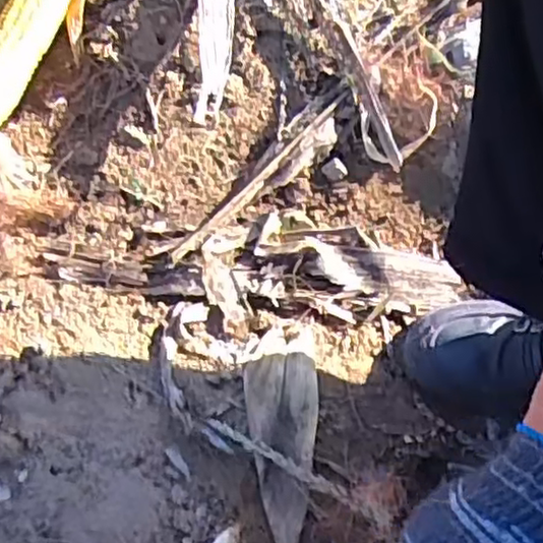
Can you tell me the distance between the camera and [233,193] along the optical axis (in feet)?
2.111

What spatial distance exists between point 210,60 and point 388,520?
39.9 cm

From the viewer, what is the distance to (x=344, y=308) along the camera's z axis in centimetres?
60.8

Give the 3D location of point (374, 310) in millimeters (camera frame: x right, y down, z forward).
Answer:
(88, 33, 609)

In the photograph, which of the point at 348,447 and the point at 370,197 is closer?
the point at 348,447

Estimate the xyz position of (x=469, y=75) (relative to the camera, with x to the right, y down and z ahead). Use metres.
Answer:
(0.177, -0.176, 0.632)

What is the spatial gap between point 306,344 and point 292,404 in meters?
0.054

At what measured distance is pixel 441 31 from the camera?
2.178ft

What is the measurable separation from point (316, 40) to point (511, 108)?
0.317 m

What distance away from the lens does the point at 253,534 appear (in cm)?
51.1

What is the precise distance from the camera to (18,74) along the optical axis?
65.2 centimetres

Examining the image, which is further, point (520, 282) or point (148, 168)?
point (148, 168)

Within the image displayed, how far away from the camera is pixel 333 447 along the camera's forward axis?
561 millimetres

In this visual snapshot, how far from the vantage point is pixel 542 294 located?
0.471 m

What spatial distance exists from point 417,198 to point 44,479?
39.4 cm

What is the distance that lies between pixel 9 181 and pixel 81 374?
18.5cm

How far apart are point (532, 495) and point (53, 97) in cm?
57.3

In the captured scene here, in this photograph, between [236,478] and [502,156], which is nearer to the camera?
[502,156]

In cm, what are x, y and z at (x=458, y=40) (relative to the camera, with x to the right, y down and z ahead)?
(17.1, -21.2, 64.6)

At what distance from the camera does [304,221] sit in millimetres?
632

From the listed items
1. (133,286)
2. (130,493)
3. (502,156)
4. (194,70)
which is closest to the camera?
(502,156)

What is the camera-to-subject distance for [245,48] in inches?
26.96

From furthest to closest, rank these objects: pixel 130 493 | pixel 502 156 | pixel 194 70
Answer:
pixel 194 70
pixel 130 493
pixel 502 156
